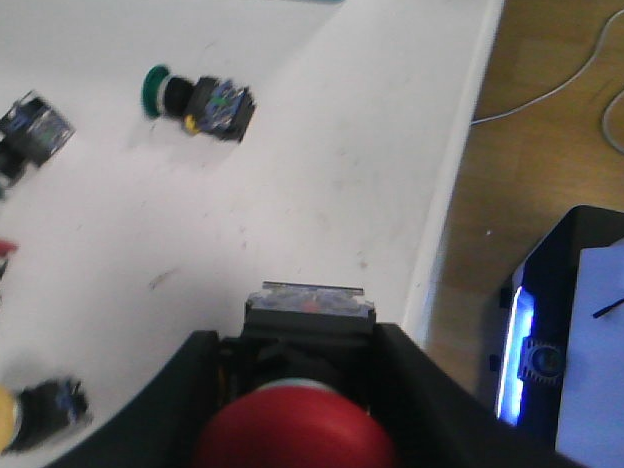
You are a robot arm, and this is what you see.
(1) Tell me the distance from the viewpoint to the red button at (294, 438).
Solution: Depth: 74 millimeters.
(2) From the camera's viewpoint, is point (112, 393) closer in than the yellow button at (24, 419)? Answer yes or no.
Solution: No.
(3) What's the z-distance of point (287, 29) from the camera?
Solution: I'd estimate 379 millimeters.
